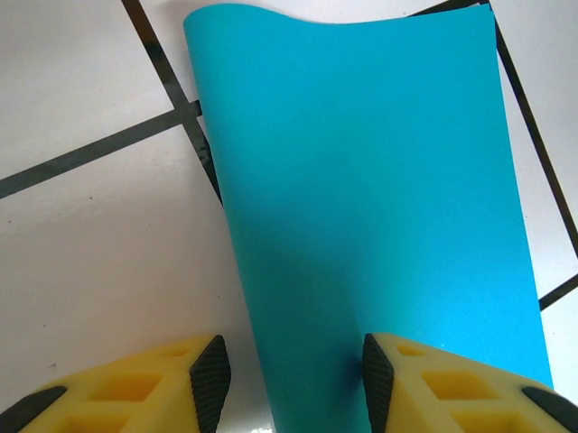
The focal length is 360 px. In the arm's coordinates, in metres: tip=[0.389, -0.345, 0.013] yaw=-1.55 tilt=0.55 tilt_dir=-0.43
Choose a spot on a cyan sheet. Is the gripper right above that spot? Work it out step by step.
Cyan sheet: pixel (359, 144)
Going straight down, the gripper lands at: (292, 348)
Offset right in the picture: about 0.019 m
Offset up in the picture: about 0.055 m
Picture right, in the arm's axes = (cos(yaw), sin(yaw)) = (cos(-1.55), sin(-1.55)) = (0.021, -1.000)
Picture up, in the arm's axes = (-sin(yaw), cos(yaw)) = (1.000, 0.021)
Move = offset right * picture right + offset up * picture up = 0.019 * (0.021, -1.000) + 0.055 * (1.000, 0.021) = (0.055, -0.018) m
Goal = tip + move = (0.389, -0.345) + (0.055, -0.018) = (0.444, -0.363) m
Distance to move = sqrt(0.055^2 + (-0.018)^2) = 0.058 m
Lined up (within 0.02 m)? 0.058 >= 0.02, so no
